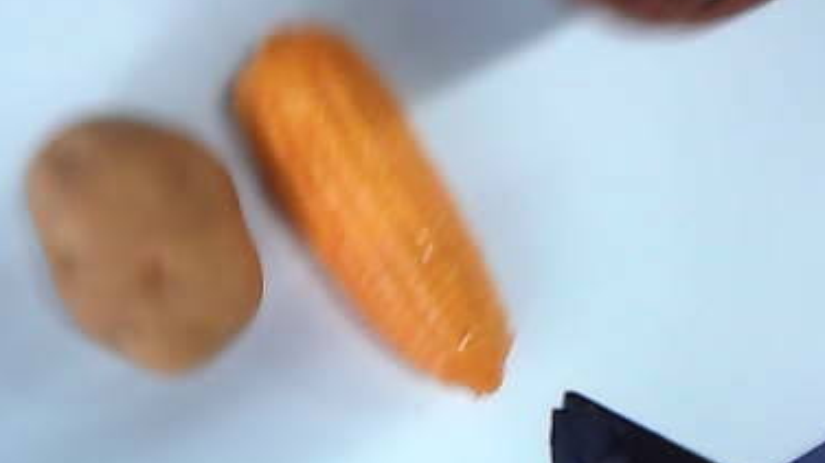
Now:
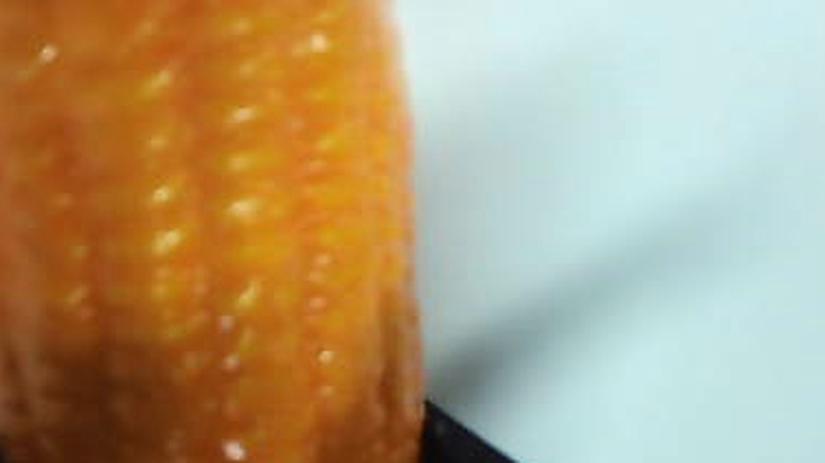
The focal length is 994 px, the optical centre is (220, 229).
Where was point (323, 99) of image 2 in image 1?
[429, 170]
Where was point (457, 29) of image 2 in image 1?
[493, 190]
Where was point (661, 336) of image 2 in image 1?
[597, 330]
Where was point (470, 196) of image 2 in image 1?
[502, 258]
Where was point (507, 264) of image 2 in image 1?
[521, 289]
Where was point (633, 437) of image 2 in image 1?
[587, 377]
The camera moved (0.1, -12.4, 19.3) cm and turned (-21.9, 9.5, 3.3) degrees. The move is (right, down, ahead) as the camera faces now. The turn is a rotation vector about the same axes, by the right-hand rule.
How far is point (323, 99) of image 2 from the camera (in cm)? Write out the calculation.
In image 1: (429, 170)
Lens distortion: small
Corrected for the turn = (429, 170) rotated by (21.9, -9.5, -3.3) degrees = (256, -244)
Parallax in y = -244 - 99 = -343 px
Pixels from centre = -244 - 229 = -473 px
Depth = (focal length * move down - pixels from centre * move ahead) / parallax = (994 * (-12.4) - (-473) * 19.3) / (-343) = (-12325.6 - (-9128.9)) / (-343) = -3196.7 / (-343) = 9.3 cm
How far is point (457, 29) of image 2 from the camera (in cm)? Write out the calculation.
In image 1: (493, 190)
Lens distortion: small
Corrected for the turn = (493, 190) rotated by (21.9, -9.5, -3.3) degrees = (323, -222)
Parallax in y = -222 - 29 = -251 px
Pixels from centre = -222 - 229 = -451 px
Depth = (focal length * move down - pixels from centre * move ahead) / parallax = (994 * (-12.4) - (-451) * 19.3) / (-251) = (-12325.6 - (-8704.3)) / (-251) = -3621.3 / (-251) = 14.4 cm
